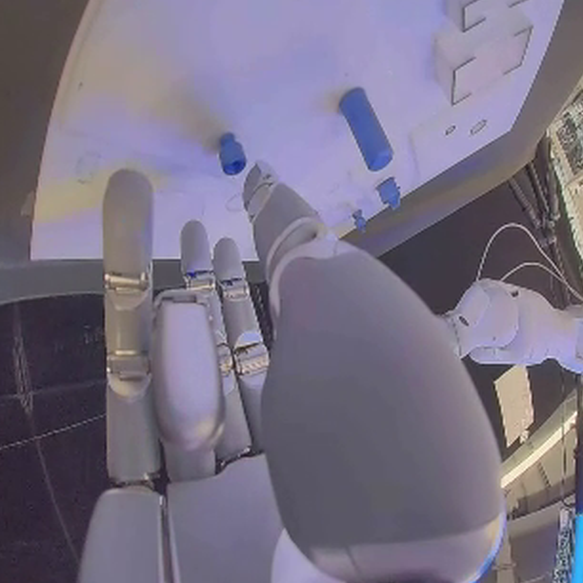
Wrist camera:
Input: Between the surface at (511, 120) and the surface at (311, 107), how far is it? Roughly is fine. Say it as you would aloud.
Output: Thirty-one centimetres
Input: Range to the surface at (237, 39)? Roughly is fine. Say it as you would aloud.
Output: Nine centimetres
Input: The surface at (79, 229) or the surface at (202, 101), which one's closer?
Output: The surface at (202, 101)
